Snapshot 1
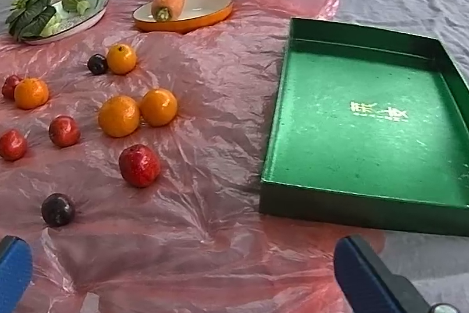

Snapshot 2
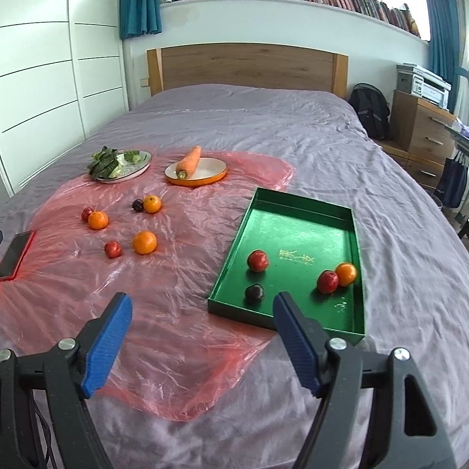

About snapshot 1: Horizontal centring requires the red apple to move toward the right.
